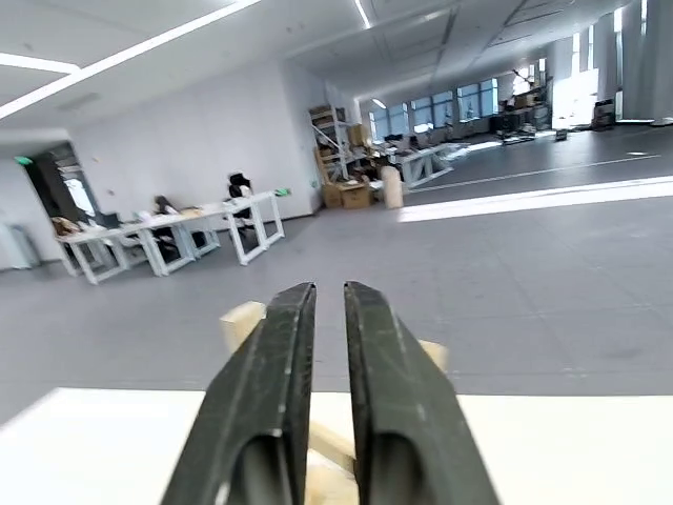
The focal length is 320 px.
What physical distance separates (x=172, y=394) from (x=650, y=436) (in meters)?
0.678

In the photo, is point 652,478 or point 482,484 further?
point 652,478

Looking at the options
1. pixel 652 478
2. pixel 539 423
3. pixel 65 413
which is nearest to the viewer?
pixel 652 478

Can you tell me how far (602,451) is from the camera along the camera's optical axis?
13.05 inches

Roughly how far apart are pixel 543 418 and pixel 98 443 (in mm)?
641

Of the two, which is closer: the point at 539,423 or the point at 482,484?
the point at 482,484

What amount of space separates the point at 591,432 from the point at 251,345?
17.59 inches

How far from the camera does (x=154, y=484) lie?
414 mm

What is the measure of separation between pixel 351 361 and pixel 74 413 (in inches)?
29.31

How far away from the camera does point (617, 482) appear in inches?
11.88

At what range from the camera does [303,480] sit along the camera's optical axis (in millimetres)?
65

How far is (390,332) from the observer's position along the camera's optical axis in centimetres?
6.8

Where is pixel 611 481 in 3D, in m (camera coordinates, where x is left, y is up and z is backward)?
(-0.270, -0.202, -0.304)

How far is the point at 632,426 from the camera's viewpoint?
1.140ft

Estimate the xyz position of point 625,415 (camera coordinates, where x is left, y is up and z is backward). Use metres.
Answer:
(-0.334, -0.162, -0.362)

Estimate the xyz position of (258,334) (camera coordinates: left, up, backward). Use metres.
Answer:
(0.017, -0.013, -0.070)

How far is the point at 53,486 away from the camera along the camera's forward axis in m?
0.438

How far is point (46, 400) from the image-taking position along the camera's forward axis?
25.13 inches

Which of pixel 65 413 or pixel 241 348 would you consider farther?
pixel 65 413

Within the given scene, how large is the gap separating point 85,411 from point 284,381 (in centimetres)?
72.4

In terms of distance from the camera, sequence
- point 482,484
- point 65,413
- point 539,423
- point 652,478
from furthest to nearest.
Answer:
1. point 65,413
2. point 539,423
3. point 652,478
4. point 482,484

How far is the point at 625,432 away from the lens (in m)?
0.343
